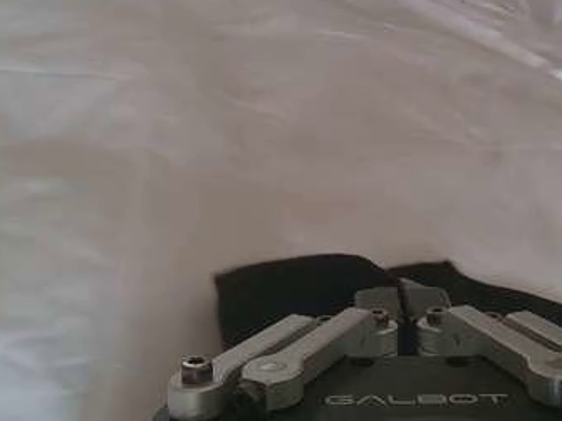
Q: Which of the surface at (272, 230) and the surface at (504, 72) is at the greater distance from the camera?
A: surface at (504, 72)
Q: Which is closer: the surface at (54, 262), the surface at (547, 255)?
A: surface at (54, 262)
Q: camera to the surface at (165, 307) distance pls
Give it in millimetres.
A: 380
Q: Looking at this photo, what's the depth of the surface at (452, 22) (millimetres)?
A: 1152
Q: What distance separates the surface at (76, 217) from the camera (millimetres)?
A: 424
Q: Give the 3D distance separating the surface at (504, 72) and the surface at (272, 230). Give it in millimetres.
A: 587
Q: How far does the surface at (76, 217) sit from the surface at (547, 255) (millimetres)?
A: 368
